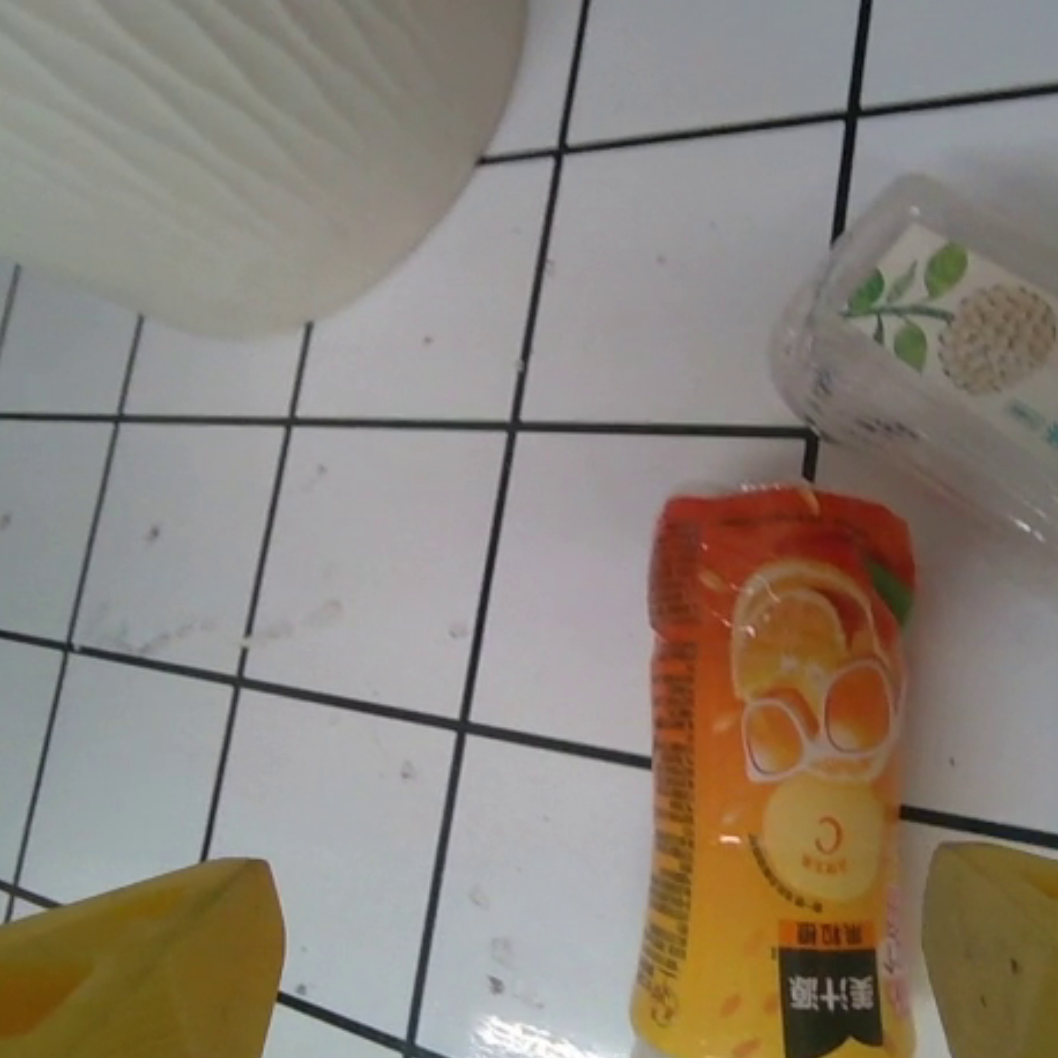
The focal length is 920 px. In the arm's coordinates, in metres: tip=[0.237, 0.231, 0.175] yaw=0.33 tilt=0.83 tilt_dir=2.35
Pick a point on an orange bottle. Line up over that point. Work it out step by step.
Orange bottle: at (770, 987)
Spot straight below the gripper: (821, 850)
Offset right in the picture ≈ -0.011 m
Offset up in the picture ≈ -0.027 m
Picture right, in the arm's axes = (cos(yaw), sin(yaw)) = (cos(0.33), sin(0.33)) = (0.946, 0.324)
Picture up, in the arm's axes = (-sin(yaw), cos(yaw)) = (-0.324, 0.946)
Move = offset right × picture right + offset up × picture up = -0.011 × (0.946, 0.324) + (-0.027) × (-0.324, 0.946) = (-0.002, -0.029) m
Goal = tip + move = (0.237, 0.231) + (-0.002, -0.029) = (0.235, 0.202) m
Length of the move = √((-0.002)² + (-0.029)²) = 0.029 m
Already lined up (within 0.02 m)? 0.029 ≥ 0.02, so no
